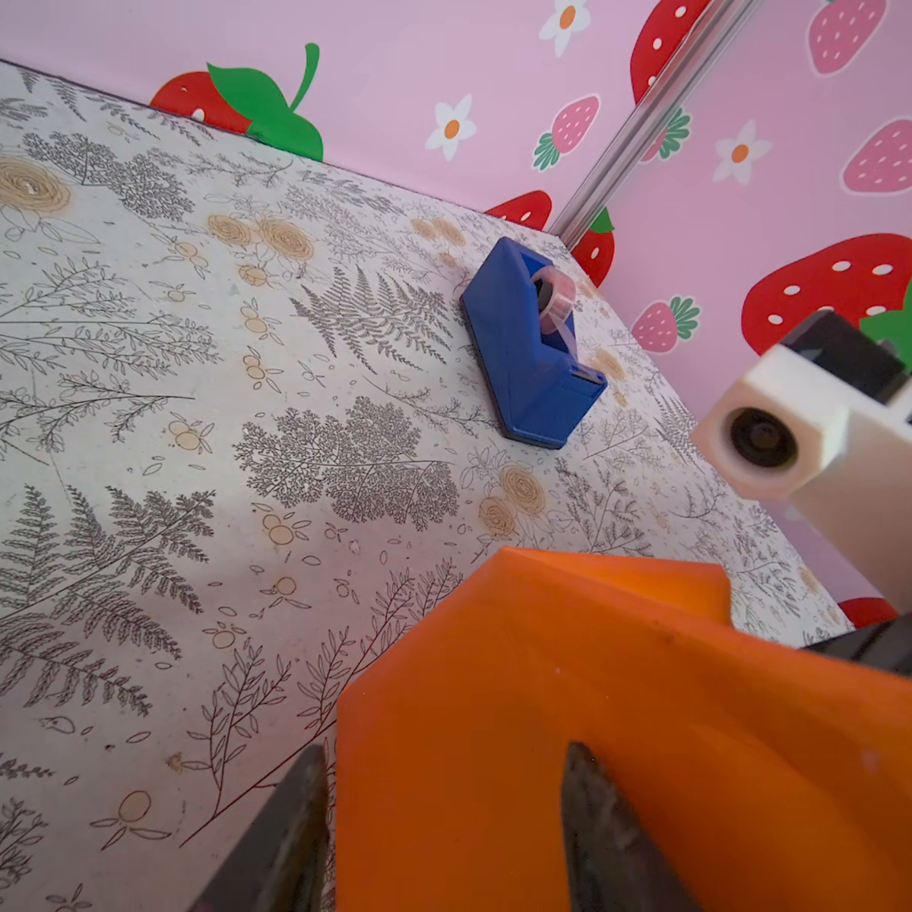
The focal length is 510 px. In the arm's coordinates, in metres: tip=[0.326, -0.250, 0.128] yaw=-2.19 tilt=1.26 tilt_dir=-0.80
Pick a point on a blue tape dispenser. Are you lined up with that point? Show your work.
Blue tape dispenser: at (529, 356)
Going straight down, the gripper lands at: (263, 870)
Offset right in the image ≈ 0.110 m
Offset up in the image ≈ 0.286 m
Image right, in the arm's axes = (cos(yaw), sin(yaw)) = (cos(-2.19), sin(-2.19)) = (-0.580, -0.814)
Image up, in the arm's axes = (-sin(yaw), cos(yaw)) = (0.814, -0.580)
Move = offset right × image right + offset up × image up = 0.110 × (-0.580, -0.814) + 0.286 × (0.814, -0.580) = (0.169, -0.255) m
New position = tip + move = (0.326, -0.250) + (0.169, -0.255) = (0.495, -0.505) m
Distance to move = √(0.169² + (-0.255)²) = 0.306 m
Lined up (within 0.02 m)? 0.306 ≥ 0.02, so no
